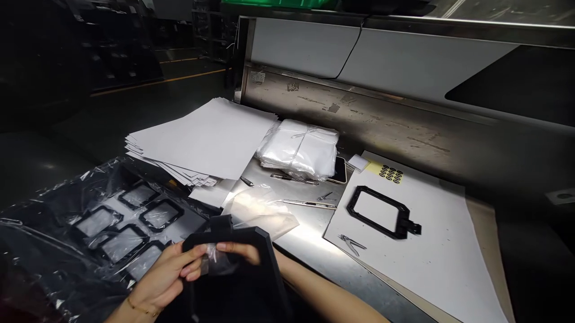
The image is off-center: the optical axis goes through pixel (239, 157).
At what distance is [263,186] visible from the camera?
42.8 cm

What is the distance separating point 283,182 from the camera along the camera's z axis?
1.458ft

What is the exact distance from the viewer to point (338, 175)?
463 millimetres

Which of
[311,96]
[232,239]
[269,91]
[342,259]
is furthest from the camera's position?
[269,91]

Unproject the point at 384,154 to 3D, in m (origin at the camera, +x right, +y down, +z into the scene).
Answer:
(0.564, -0.018, 0.554)

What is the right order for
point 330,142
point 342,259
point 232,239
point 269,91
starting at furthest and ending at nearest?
point 269,91
point 330,142
point 342,259
point 232,239

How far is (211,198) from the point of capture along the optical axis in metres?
0.386

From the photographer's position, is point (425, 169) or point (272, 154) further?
point (425, 169)

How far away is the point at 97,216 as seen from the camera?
615mm

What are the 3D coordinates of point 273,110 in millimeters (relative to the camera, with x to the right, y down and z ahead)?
(153, -296, 660)

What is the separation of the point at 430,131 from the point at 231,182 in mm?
637

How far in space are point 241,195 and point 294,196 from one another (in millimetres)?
155

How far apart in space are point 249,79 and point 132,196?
894 millimetres

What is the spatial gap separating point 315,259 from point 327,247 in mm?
46

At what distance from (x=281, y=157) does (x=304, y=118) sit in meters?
0.340

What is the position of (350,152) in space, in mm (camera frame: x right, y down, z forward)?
(439, -33, 564)

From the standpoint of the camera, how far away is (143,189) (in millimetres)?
719

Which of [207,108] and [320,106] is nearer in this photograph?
[320,106]

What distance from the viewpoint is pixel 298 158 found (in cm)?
42.6

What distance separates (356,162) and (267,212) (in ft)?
1.391

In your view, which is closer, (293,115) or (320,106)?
(320,106)

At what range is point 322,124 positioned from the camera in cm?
60.0

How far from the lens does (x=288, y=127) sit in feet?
1.710
